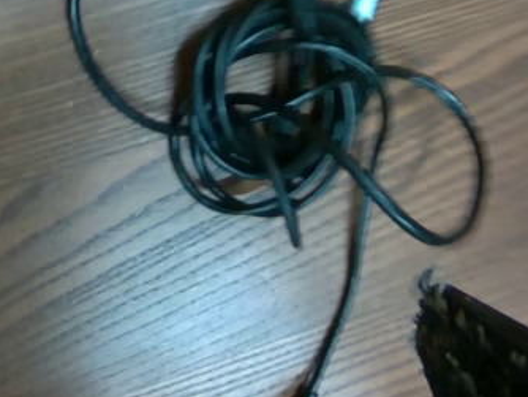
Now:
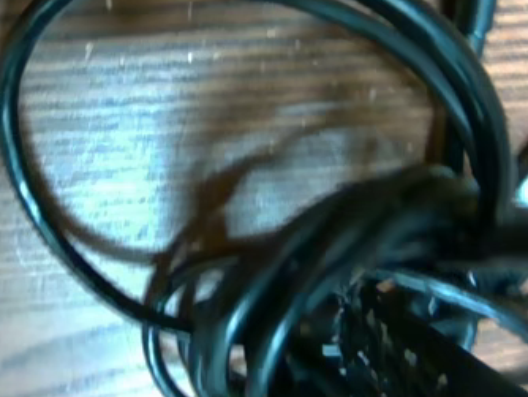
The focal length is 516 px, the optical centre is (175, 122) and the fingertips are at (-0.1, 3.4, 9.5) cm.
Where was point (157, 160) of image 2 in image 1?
[154, 40]
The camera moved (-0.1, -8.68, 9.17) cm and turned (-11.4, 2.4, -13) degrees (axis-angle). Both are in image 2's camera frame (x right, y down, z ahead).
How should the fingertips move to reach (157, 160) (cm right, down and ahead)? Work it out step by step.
Same point in image 1: (154, 40)
Lens distortion: small
Corrected for the turn = (154, 40) rotated by (11.4, -2.4, 13) degrees = (163, -75)
Shift in y = -75 - 160 = -235 px
Pixels from centre = -75 - 122 = -197 px
Depth = (focal length · move down - pixels from centre · move ahead) / shift = (516 · (-8.68) - (-197) · 9.17) / (-235) = (-4478.88 - (-1806.49)) / (-235) = -2672.39 / (-235) = 11.4 cm
Right of the camera = (x - centre x) · depth / focal length = (157 - 175) · 11.4 / 516 = -0.4 cm
Down from the camera = (y - centre y) · depth / focal length = (160 - 122) · 11.4 / 516 = 0.8 cm
From the fingertips = (right, down, depth) - fingertips = (-0.4, 0.8, 11.4) - (-0.1, 3.4, 9.5) = (-0.3, -2.6, 1.9) cm
If I closed now, would that point be between the fingertips? no
